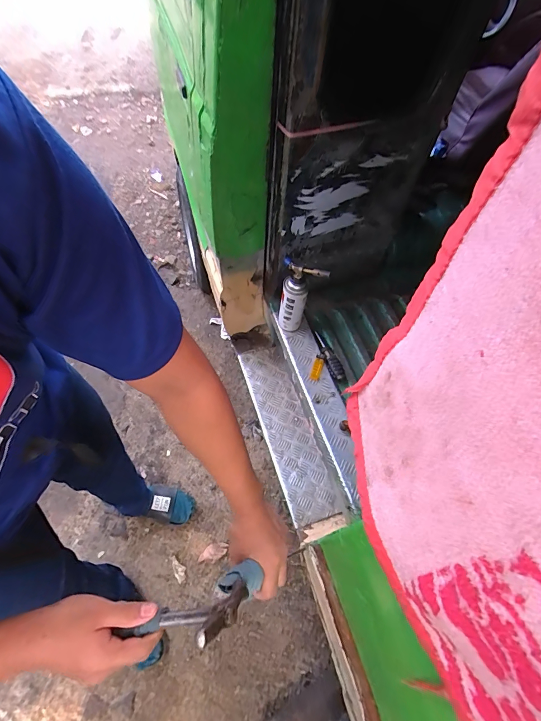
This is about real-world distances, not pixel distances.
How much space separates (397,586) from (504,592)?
0.14m

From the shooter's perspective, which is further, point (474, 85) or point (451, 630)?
point (474, 85)

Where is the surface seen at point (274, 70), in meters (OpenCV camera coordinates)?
(0.008, -0.523, 0.624)

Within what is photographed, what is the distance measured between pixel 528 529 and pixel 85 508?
4.143 ft

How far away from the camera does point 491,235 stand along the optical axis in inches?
8.22

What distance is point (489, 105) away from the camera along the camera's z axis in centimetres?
93.3

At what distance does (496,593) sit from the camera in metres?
0.19

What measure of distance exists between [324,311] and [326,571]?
664mm

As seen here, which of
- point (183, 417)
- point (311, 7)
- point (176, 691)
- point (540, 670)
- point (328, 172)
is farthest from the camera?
point (176, 691)

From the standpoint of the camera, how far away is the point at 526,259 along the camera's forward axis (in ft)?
0.58

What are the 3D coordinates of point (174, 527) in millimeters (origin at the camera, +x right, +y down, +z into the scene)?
(-312, 541, 1121)

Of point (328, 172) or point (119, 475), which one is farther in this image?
point (119, 475)

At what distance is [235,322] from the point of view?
3.551 ft

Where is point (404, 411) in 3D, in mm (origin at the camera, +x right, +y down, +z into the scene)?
(119, 45, 309)

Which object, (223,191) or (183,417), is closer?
(183,417)

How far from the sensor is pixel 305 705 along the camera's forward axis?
0.91m

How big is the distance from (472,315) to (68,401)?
1.681ft

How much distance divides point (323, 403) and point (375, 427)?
49.6 centimetres

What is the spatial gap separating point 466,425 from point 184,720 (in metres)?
1.17

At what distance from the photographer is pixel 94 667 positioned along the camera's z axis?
0.34 m

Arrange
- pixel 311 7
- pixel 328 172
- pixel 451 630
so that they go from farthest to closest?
pixel 328 172
pixel 311 7
pixel 451 630

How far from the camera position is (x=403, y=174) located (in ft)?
2.54

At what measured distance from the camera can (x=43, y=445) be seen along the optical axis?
41.4cm
